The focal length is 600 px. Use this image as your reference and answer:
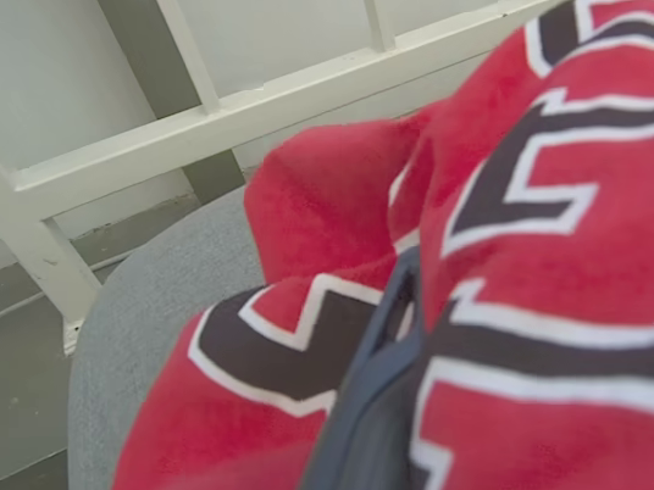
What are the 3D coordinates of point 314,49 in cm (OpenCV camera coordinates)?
(-1.7, -26.6, 81.0)

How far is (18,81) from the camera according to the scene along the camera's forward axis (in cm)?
74.6

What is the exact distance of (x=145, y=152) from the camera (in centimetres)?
58.2

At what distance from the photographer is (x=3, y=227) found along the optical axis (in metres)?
0.585

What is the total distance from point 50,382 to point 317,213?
59.3 centimetres

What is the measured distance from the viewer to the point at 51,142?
2.617 ft

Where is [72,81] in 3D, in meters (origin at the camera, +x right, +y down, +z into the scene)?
(-0.307, -0.201, 0.766)

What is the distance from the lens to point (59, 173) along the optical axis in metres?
0.576

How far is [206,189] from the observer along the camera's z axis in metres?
0.816

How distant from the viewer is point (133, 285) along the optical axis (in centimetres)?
30.7

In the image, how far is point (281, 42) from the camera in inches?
31.26

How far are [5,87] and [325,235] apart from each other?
2.425 feet

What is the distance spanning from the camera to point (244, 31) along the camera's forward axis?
766mm

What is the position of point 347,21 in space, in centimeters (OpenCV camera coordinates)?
(2.7, -30.1, 79.4)
